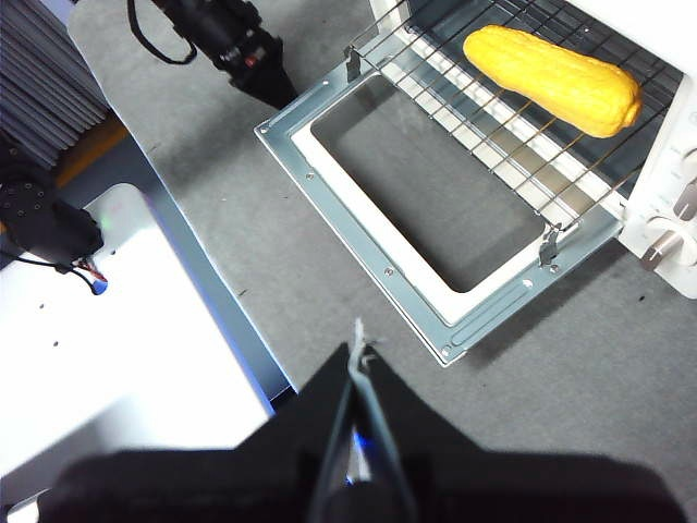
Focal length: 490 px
Looking at this photo, would you say the corn located at 550,78 is nearer to the camera than the open door located at 361,206?
Yes.

Looking at this photo, would you say the white platform located at 110,328 is nearer to the camera than the surface at 145,466?
No.

Looking at this photo, would you say the surface at 429,498 is nearer to the camera than the surface at 339,197?
Yes.

Looking at this photo, would you say the surface at 410,135 is nearer to the camera than the surface at 581,281?
No.

